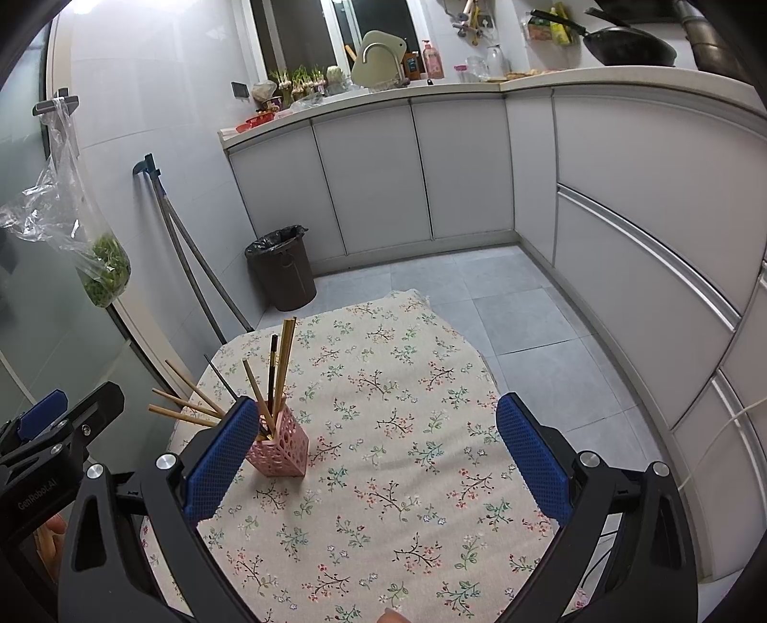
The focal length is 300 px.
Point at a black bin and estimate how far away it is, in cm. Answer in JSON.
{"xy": [278, 260], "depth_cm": 110.9}
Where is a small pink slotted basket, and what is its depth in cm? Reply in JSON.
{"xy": [283, 455], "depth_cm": 34.1}
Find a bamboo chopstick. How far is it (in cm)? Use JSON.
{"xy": [153, 407], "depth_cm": 24.7}
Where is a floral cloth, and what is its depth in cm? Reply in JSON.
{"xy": [413, 513], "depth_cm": 30.5}
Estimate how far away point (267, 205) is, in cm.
121.9
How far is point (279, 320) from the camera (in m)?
1.222
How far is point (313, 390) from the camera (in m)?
0.499
